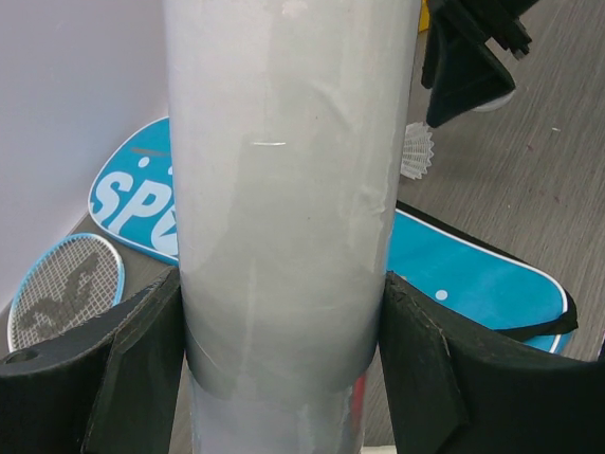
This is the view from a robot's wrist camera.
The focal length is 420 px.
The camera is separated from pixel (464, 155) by 48 cm.
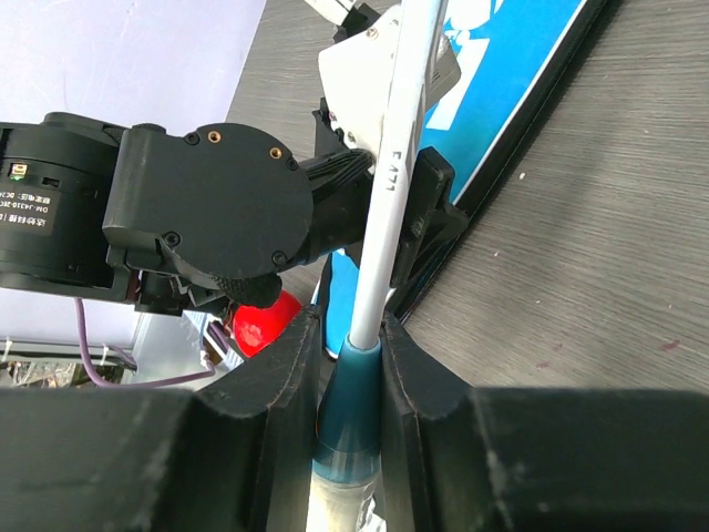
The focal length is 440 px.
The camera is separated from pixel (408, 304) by 37 cm.
